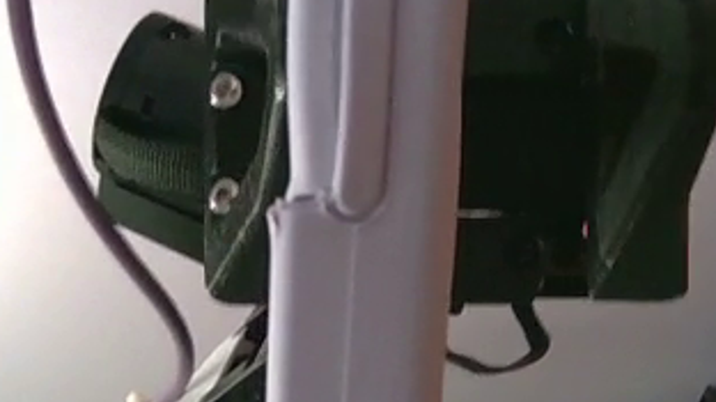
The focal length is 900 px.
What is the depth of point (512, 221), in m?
0.197
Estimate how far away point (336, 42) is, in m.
0.061
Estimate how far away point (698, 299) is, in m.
0.668
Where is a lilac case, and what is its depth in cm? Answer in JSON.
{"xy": [356, 109], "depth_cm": 6.1}
